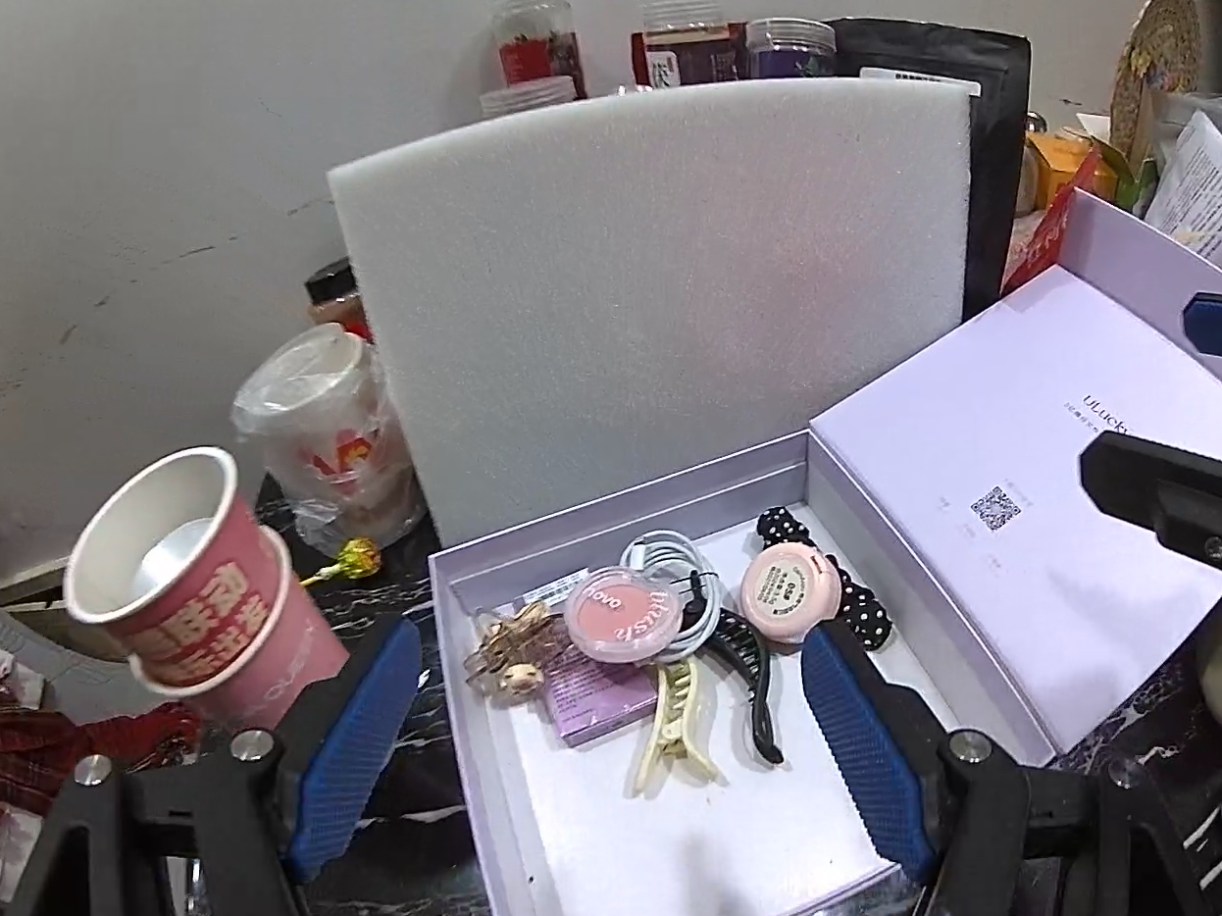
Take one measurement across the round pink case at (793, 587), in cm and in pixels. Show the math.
Actual span: about 4.8 cm
Endpoints: (750, 622), (828, 559)
Span in pixels = sqrt((828 - 750)^2 + (622 - 559)^2) = 100 px
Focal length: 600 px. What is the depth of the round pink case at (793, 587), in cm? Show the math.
Distance = focal length * actual span / span in pixels = 600 * 4.8 / 100 = 28.8 cm
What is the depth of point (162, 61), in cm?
30.7
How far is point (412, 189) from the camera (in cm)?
26.5
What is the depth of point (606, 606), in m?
0.272
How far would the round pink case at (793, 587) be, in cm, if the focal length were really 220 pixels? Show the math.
Distance = focal length * actual span / span in pixels = 220 * 4.8 / 100 = 10.6 cm
